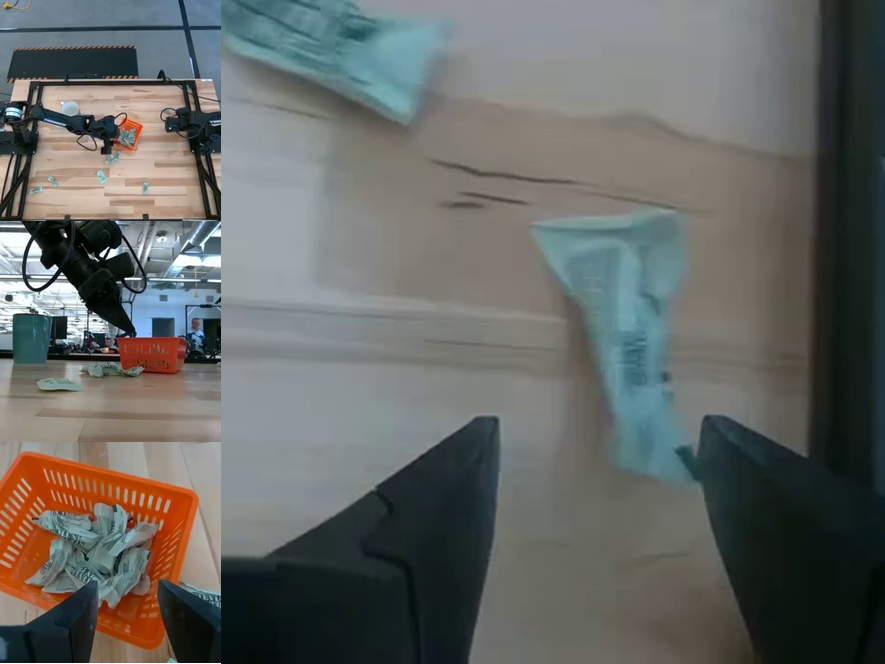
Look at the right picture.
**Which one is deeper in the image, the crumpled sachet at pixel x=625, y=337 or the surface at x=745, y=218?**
surface at x=745, y=218

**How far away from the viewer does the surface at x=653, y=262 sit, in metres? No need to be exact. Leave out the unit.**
0.12

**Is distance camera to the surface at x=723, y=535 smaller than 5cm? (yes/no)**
no

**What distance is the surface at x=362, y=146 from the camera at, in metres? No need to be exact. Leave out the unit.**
0.12

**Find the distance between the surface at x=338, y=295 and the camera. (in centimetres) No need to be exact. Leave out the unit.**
12

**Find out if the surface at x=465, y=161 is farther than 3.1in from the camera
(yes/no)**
yes

